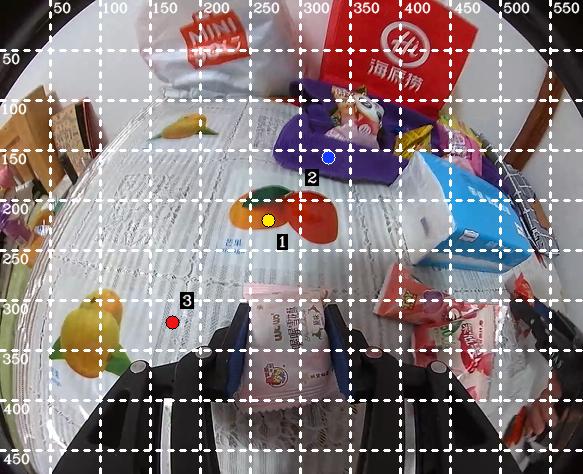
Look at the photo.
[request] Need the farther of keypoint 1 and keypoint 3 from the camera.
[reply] Keypoint 1 is the farther one.
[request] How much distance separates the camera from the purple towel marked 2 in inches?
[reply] Estimated at 7.0 in.
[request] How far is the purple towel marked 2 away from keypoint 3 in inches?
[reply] About 6.7 in apart.
